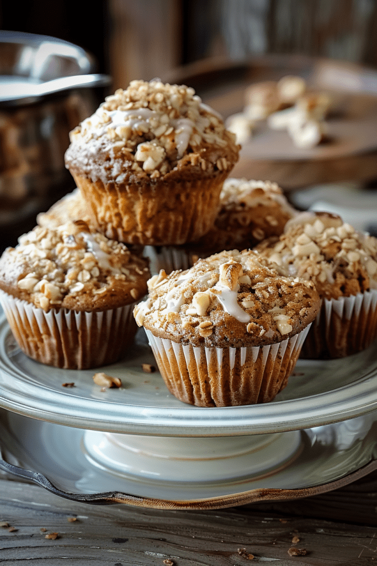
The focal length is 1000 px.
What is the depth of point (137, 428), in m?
0.382
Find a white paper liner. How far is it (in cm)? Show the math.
Pixel: (226, 370)
Edge pixels: (160, 371), (292, 369)
Size in the image = √((292 − 160)² + (371 − 369)²) = 132 px
Real size ≈ 5.5 cm
Depth = focal length × real size / size in the image = 1000 × 5.5 / 132 = 41.7 cm
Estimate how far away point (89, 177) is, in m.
0.452
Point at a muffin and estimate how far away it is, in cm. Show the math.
Pixel: (227, 328)
Edge pixels: (149, 338), (315, 314)
Size in the image = √((315 − 149)² + (338 − 314)²) = 168 px
Real size ≈ 6.9 cm
Depth = focal length × real size / size in the image = 1000 × 6.9 / 168 = 41.1 cm
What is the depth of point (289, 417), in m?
0.387
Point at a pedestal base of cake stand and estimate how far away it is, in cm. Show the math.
Pixel: (191, 455)
Edge pixels: (86, 455), (296, 455)
Size in the image = 296 − 86 = 210 px
Real size ≈ 8.8 cm
Depth = focal length × real size / size in the image = 1000 × 8.8 / 210 = 41.9 cm
